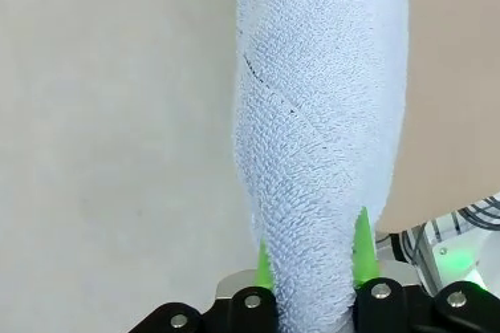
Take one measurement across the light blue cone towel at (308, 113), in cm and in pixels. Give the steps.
Actual size: about 5.5 cm
Opposite edges: (236, 111), (404, 116)
Size in pixels = sqrt((404 - 236)^2 + (116 - 111)^2) = 168 px
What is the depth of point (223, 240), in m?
1.429
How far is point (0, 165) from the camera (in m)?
1.449
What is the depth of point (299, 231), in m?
0.123
